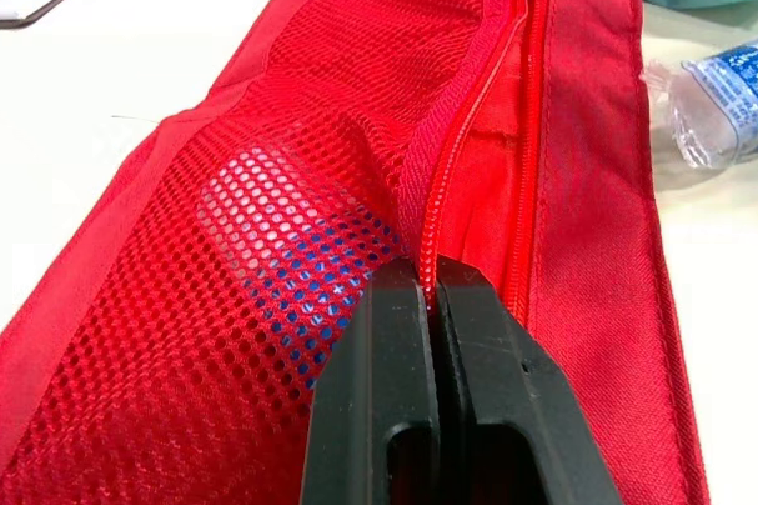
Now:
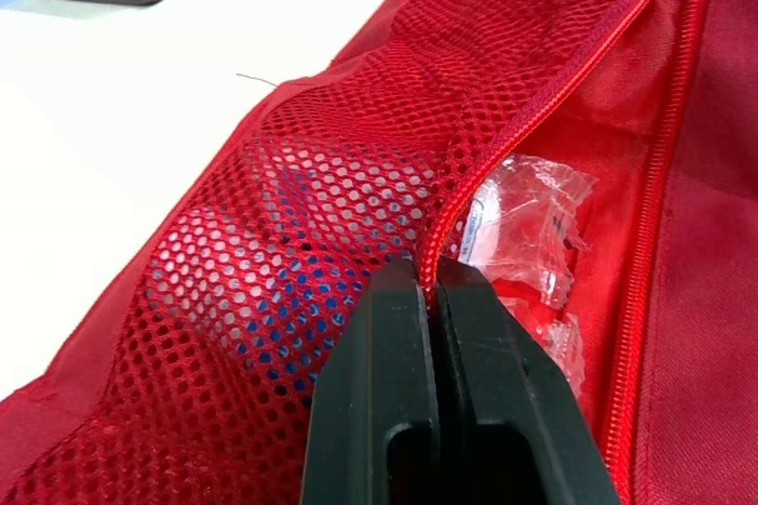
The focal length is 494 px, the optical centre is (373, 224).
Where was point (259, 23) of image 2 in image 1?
[138, 41]
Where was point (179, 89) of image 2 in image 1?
[56, 123]
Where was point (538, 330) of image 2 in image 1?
hidden
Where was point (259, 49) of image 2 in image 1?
[140, 70]
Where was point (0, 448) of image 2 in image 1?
out of view
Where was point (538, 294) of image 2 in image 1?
hidden
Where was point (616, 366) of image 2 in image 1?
hidden
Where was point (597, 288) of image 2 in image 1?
hidden
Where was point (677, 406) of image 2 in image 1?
hidden
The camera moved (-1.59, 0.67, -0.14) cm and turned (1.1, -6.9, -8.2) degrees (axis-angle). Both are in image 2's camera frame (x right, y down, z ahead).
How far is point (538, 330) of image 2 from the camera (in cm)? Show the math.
Same point in image 1: hidden, so can't triangulate
Depth by eye ≈ 10.9 cm
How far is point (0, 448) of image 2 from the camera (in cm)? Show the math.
Same point in image 1: out of view, so can't triangulate
Depth by eye ≈ 9.9 cm
